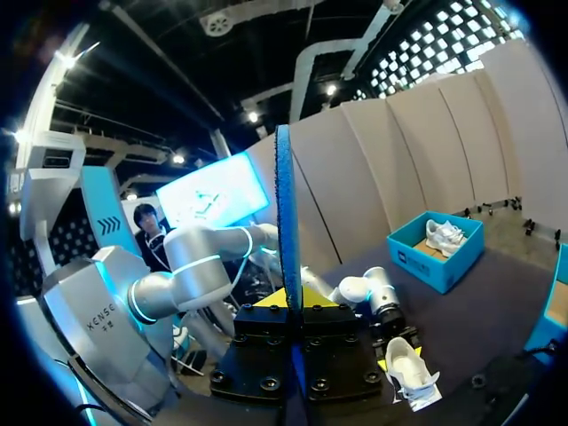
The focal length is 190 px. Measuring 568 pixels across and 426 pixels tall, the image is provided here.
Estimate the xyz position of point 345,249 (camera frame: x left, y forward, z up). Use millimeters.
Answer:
(-570, 2113, -368)

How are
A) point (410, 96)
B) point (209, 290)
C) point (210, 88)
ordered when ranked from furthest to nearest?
point (210, 88), point (410, 96), point (209, 290)

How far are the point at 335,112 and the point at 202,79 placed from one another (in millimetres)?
3583

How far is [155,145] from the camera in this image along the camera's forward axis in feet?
13.559

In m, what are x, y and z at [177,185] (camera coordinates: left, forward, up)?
(1.165, 1.530, 0.324)

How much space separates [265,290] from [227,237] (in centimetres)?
212.4

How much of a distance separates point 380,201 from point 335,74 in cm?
489.8

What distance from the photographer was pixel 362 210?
1965 millimetres

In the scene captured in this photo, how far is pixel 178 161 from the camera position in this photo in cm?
508.5

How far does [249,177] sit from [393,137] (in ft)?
5.777

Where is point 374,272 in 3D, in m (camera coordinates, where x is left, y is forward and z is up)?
(-0.279, 0.617, -0.194)

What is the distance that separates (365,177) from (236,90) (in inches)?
171.26

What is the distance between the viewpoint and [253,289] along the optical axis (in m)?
2.306

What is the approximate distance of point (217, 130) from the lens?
16.350ft

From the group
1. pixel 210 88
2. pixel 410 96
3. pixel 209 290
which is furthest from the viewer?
pixel 210 88

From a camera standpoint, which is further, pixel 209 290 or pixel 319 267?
pixel 319 267

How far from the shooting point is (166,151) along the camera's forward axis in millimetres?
4541

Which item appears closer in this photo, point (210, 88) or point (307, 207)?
point (307, 207)

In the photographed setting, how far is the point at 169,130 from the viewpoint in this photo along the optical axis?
394.4 centimetres

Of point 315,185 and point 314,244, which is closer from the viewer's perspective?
point 315,185

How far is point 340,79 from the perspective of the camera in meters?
4.610

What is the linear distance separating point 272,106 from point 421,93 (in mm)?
4531

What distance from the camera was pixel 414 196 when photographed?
2.048 meters
